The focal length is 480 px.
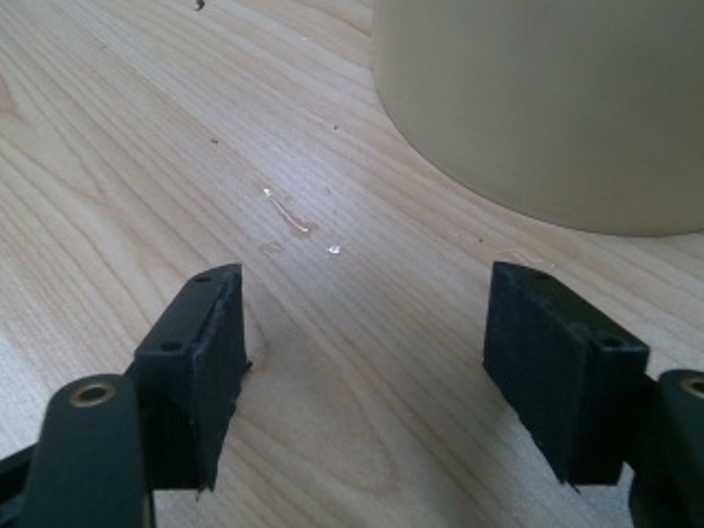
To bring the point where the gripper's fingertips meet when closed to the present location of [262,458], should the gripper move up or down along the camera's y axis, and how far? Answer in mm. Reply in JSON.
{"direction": "down", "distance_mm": 33}

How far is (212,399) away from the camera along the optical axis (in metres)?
0.069

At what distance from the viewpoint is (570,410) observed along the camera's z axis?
0.228 feet

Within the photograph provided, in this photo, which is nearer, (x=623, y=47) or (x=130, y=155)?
(x=623, y=47)

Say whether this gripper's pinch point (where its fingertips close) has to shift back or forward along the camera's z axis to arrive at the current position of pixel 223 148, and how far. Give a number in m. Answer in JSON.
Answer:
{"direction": "forward", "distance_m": 0.027}

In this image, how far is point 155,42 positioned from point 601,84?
144 millimetres

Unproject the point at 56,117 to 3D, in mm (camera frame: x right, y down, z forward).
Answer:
(-93, -46, 144)

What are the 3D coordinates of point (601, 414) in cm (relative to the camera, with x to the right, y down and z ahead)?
(3.4, 2.1, 6.7)

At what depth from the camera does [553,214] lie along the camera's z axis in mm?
128

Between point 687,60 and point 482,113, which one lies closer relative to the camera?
point 687,60

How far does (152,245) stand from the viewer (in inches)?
4.78

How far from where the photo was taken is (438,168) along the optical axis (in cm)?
13.9

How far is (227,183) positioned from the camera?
5.24 inches

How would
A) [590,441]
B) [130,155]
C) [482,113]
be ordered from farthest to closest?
[130,155]
[482,113]
[590,441]

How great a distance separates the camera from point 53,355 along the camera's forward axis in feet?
0.344

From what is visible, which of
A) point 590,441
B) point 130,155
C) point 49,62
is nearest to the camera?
point 590,441

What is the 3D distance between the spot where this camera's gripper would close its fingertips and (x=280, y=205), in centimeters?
3.6

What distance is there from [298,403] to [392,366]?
0.074 feet

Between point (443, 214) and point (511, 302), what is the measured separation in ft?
0.164

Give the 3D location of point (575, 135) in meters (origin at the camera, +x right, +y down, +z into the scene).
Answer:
(0.049, -0.028, 0.108)

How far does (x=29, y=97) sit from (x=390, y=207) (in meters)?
0.122

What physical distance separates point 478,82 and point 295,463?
3.65 inches

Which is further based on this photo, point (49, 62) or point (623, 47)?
point (49, 62)

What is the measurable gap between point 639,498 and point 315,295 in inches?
2.88

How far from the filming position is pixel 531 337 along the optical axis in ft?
0.261

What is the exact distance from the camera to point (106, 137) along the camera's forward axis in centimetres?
14.0

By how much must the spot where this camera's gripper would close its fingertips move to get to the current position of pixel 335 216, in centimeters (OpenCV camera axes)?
(-0.7, -1.9, 1.7)
